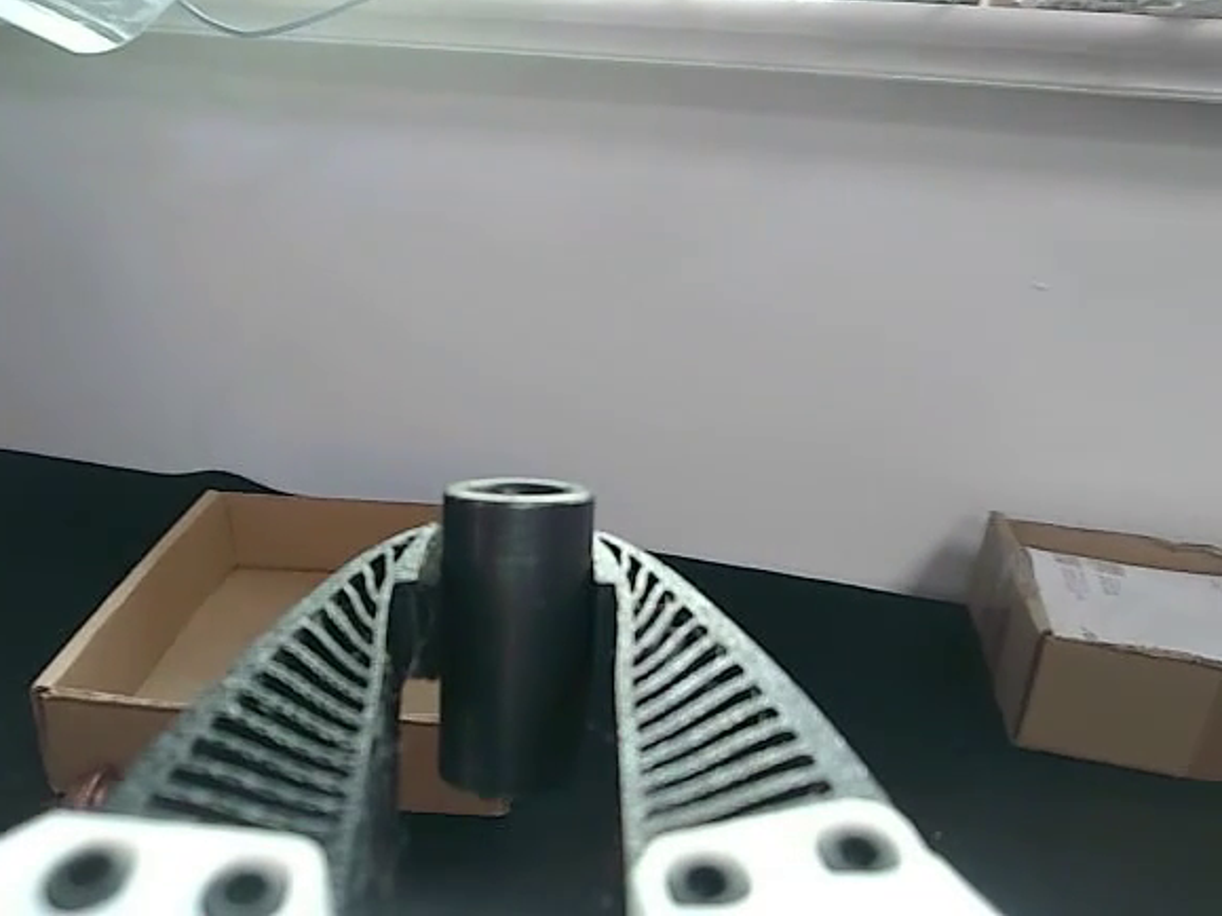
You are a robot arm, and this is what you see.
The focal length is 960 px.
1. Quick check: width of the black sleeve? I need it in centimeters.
roughly 2.0 centimeters
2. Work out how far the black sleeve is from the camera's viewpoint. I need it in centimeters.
roughly 12.2 centimeters
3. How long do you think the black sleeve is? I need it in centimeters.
roughly 4.1 centimeters
